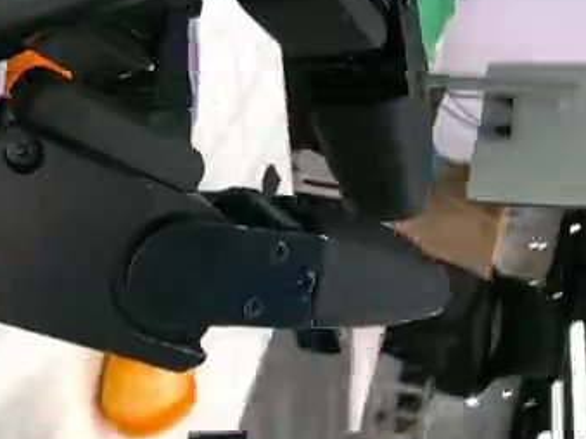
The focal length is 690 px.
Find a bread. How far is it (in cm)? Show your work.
Position in the image: (147, 394)
Edge pixels: (97, 392), (191, 409)
Size in the image = sqrt((191 - 97)**2 + (409 - 392)**2) = 96 px
True size ~ 5.6 cm
Depth = focal length * true size / size in the image = 690 * 5.6 / 96 = 40.2 cm
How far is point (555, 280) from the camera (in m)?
5.490
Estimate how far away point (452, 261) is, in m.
1.376
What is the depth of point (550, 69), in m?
1.503
